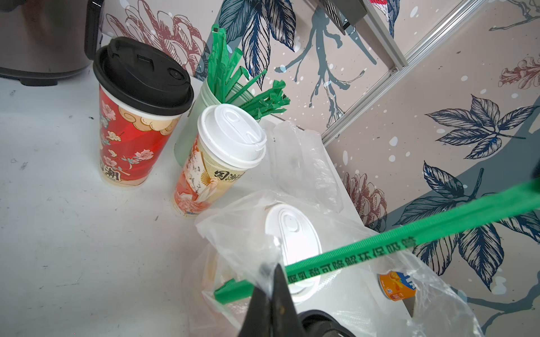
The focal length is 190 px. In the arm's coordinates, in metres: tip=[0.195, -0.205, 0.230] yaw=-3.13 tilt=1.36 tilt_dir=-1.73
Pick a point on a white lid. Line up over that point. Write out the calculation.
White lid: at (231, 134)
Spot straight below the gripper: (149, 334)
Error right in the image: about -0.022 m (measured parallel to the ground, though from here the point appears right of the landing spot)
Error up in the image: about 0.139 m
Image right, in the arm's axes = (cos(yaw), sin(yaw)) = (cos(-3.13), sin(-3.13)) = (-1.000, -0.012)
Image up, in the arm's axes = (-sin(yaw), cos(yaw)) = (0.012, -1.000)
Move = error right * image right + error up * image up = -0.022 * (-1.000, -0.012) + 0.139 * (0.012, -1.000) = (0.024, -0.139) m
New position = tip + move = (0.195, -0.205) + (0.024, -0.139) = (0.219, -0.344) m
Distance to move = sqrt(0.024^2 + (-0.139)^2) = 0.141 m
Lined up before the move (within 0.02 m)? 0.141 >= 0.02, so no
